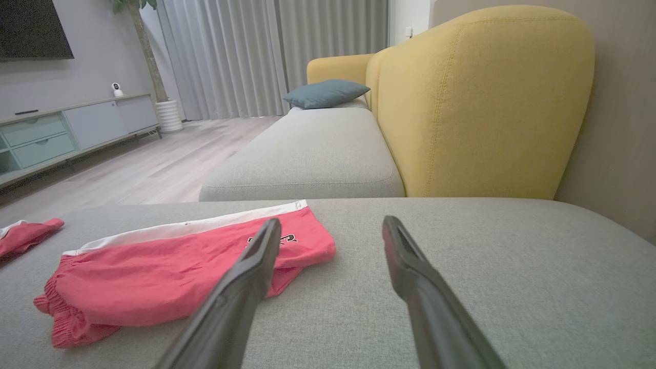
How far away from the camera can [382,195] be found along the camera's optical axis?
63.6cm

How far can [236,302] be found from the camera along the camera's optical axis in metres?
0.07

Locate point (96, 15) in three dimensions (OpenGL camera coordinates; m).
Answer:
(-2.354, 1.927, -2.387)

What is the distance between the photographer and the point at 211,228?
358 millimetres

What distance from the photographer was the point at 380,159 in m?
0.73

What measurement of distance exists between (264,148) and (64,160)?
2.14 metres

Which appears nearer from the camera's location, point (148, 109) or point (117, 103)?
point (117, 103)

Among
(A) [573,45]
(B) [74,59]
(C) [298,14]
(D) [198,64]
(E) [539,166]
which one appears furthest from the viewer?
(D) [198,64]

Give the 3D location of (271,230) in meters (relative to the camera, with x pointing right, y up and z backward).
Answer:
(-0.022, -0.010, -0.098)

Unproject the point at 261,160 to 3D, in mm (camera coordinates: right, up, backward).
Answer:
(-196, 129, -734)

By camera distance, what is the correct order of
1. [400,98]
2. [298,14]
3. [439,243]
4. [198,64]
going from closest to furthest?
[439,243]
[400,98]
[298,14]
[198,64]

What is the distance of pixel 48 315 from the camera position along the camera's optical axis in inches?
10.25

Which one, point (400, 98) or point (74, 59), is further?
point (74, 59)

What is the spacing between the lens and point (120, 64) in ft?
8.84

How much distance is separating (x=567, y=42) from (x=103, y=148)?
142.19 inches

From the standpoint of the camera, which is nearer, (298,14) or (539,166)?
(539,166)

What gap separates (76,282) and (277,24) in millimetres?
3869

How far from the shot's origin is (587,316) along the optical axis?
0.22m

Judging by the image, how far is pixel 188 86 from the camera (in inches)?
145.53

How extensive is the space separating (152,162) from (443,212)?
7.843 ft

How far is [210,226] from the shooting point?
35.8 cm

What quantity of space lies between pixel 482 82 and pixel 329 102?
4.265ft

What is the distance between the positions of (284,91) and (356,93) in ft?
7.38
